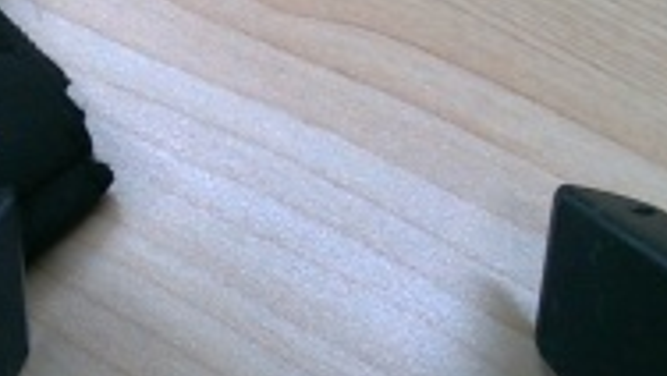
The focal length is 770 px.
Does the point at column 487, row 154 lie farther from the camera than the point at column 651, row 5? Write 1 for yes and 0 for no. Answer: 0
Please report the distance between the lens and the point at column 161, row 79. Answer: 12.6 cm
How far away does the point at column 65, row 5 sit from the point where this was shot? Answer: 13.1 cm
Depth estimate for the point at column 530, row 172, please. Answer: 12.8 cm
Work out how far the point at column 487, row 154 is from the point at column 168, row 214. Answer: 5.2 cm
How far away from the viewer does the point at column 274, row 211 sit? Answer: 11.8 cm
